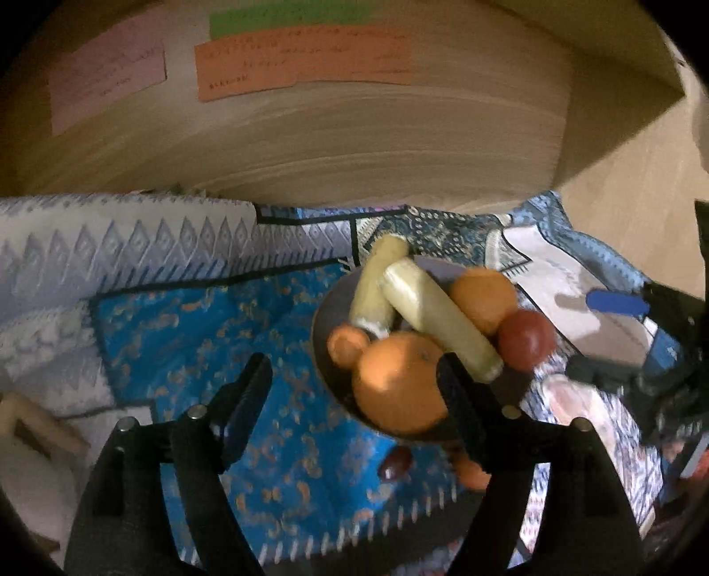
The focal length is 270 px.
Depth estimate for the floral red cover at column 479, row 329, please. I can't spot any floral red cover.
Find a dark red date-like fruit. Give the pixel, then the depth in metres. column 395, row 463, 0.143 metres
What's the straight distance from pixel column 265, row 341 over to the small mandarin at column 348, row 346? 0.086 metres.
